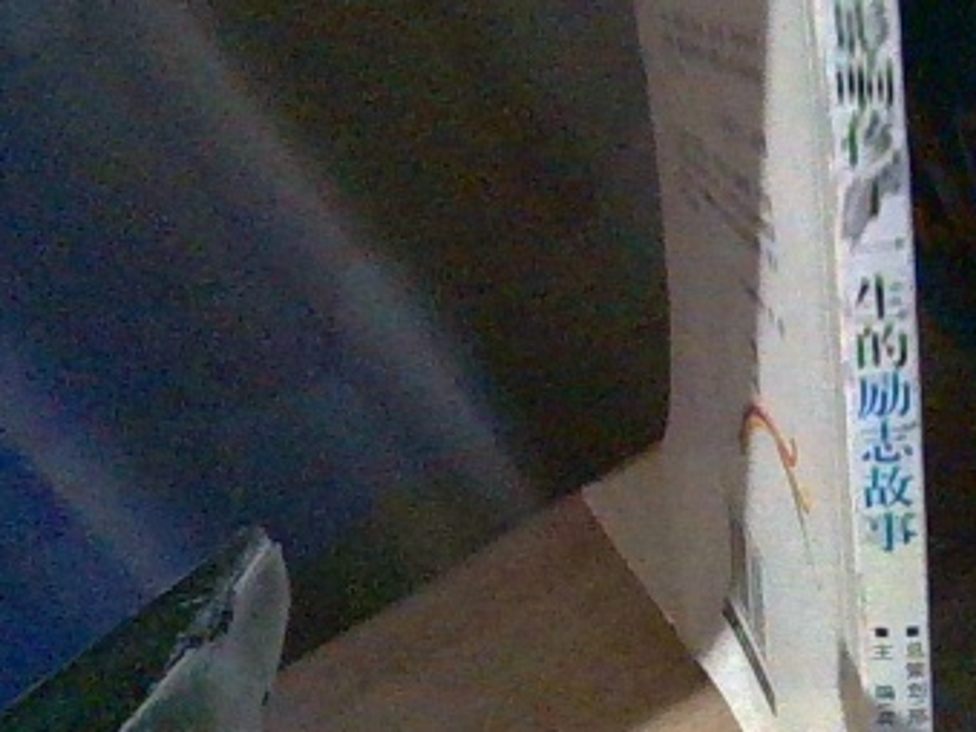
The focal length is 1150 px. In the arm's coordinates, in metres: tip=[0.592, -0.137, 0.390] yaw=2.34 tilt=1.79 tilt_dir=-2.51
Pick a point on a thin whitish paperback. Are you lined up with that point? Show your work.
Thin whitish paperback: pixel (870, 381)
Going straight down, the gripper lands: below the image
Offset right in the image ≈ 0.019 m
Offset up in the image ≈ 0.024 m
Image right, in the arm's axes = (cos(yaw), sin(yaw)) = (cos(2.34), sin(2.34)) = (-0.696, 0.718)
Image up, in the arm's axes = (-sin(yaw), cos(yaw)) = (-0.718, -0.696)
Move = offset right × image right + offset up × image up = 0.019 × (-0.696, 0.718) + 0.024 × (-0.718, -0.696) = (-0.030, -0.003) m
Target = tip + move = (0.592, -0.137) + (-0.030, -0.003) = (0.562, -0.140) m
Length of the move = √((-0.030)² + (-0.003)²) = 0.030 m
Lined up (within 0.02 m)? 0.030 ≥ 0.02, so no
